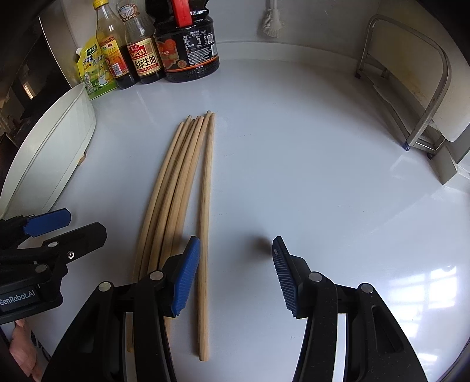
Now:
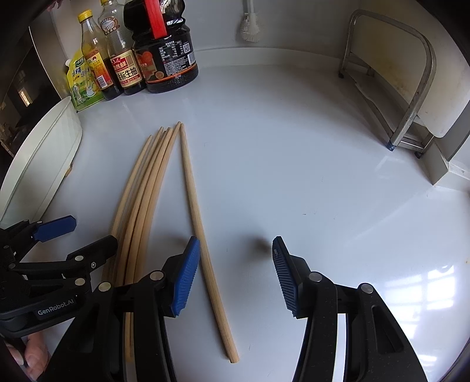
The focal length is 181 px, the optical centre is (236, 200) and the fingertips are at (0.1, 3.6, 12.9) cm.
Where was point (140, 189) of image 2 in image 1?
[172, 177]
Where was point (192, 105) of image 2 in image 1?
[212, 96]
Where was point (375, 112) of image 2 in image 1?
[392, 113]
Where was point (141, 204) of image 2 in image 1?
[174, 194]
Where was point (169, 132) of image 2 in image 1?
[200, 121]
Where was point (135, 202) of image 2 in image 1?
[167, 192]
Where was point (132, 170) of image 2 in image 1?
[163, 157]
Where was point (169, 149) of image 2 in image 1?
[200, 137]
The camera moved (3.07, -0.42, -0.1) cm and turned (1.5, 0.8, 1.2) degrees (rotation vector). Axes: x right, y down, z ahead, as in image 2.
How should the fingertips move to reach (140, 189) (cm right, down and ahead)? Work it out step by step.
Match in image 1: (172, 177)
Lens distortion: too large to triangulate
Depth by eye ≈ 15.1 cm
Right of the camera ≈ -8.9 cm
Down from the camera ≈ -1.0 cm
Offset = (right, down, depth) - fingertips = (-8.9, -1.0, 15.1) - (0.1, 3.6, 12.9) = (-9.0, -4.6, 2.2) cm
If I closed now, would that point be between the fingertips? no
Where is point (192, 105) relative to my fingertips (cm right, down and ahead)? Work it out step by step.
Match in image 1: (212, 96)
Lens distortion: too large to triangulate
Depth by eye ≈ 22.1 cm
Right of the camera ≈ -6.0 cm
Down from the camera ≈ -13.2 cm
Offset = (right, down, depth) - fingertips = (-6.0, -13.2, 22.1) - (0.1, 3.6, 12.9) = (-6.1, -16.8, 9.2) cm
If I closed now, would that point be between the fingertips? no
